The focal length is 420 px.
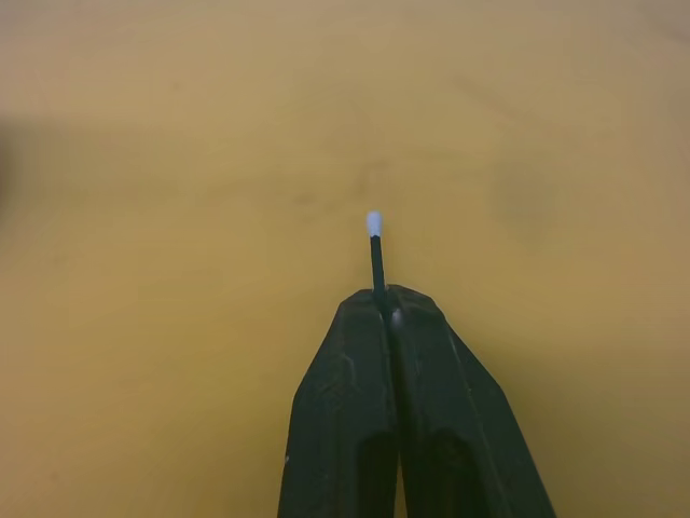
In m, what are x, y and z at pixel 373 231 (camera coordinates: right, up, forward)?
(0.010, 0.009, 0.134)

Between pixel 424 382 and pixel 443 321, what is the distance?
0.016 metres

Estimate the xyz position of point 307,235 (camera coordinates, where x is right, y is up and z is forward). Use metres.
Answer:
(-0.011, 0.008, 0.137)

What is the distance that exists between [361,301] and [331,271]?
0.044 meters

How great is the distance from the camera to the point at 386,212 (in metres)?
0.142

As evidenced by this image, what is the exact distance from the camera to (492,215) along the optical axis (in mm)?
141

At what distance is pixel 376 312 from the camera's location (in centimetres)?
8.1

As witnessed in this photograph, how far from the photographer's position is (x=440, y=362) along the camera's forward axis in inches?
2.74

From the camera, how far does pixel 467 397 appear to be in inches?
2.54

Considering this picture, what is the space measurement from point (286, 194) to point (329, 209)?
0.017 meters

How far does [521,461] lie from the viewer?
59mm

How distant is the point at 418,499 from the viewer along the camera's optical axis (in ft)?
0.211

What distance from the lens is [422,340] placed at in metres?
0.073

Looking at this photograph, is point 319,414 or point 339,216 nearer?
point 319,414

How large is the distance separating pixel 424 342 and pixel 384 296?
0.69 inches

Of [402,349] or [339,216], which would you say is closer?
[402,349]

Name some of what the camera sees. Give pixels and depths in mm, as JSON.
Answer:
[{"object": "match", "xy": [375, 254], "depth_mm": 125}]
